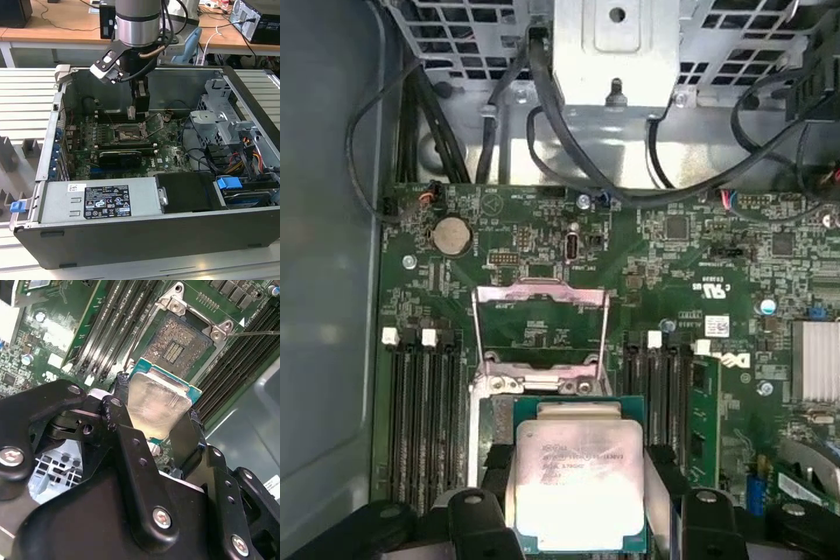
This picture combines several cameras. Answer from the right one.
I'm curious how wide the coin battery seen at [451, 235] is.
2.2 centimetres
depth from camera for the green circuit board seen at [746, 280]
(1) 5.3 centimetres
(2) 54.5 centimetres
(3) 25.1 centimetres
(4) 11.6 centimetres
3
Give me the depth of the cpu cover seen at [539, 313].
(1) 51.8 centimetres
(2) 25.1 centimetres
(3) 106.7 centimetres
2
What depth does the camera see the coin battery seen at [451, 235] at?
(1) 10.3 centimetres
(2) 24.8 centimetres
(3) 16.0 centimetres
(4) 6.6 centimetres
2
